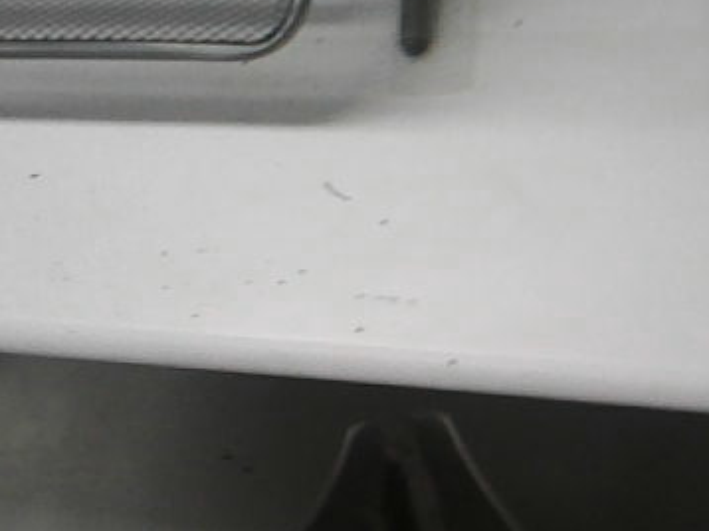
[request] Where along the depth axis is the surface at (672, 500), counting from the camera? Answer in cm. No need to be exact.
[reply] 98 centimeters.
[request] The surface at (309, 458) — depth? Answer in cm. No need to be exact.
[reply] 113 centimeters.
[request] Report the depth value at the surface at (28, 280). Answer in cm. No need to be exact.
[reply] 35 centimeters.
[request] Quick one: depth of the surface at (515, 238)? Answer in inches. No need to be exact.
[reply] 12 inches.
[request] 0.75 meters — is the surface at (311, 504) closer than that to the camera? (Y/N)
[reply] N.
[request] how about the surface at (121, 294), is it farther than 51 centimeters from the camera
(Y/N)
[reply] N.
